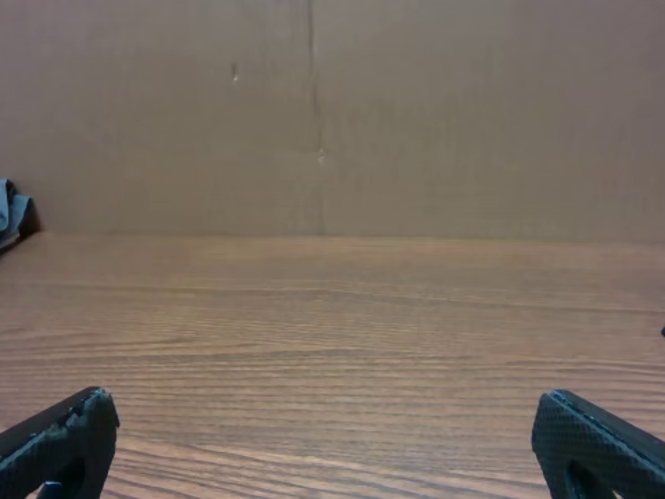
Q: Of pixel (521,397) and the brown cardboard wall at pixel (441,112), which is a longer way from the camera?
(A) pixel (521,397)
(B) the brown cardboard wall at pixel (441,112)
A: B
Q: Depth of pixel (356,283) from the viewer?
(A) 2386 mm
(B) 1112 mm
(C) 519 mm
A: C
Q: Can you estimate how far the brown cardboard wall at pixel (441,112) is from pixel (521,397)?
(A) 158 mm
(B) 736 mm
(C) 73 mm
(D) 340 mm
A: D
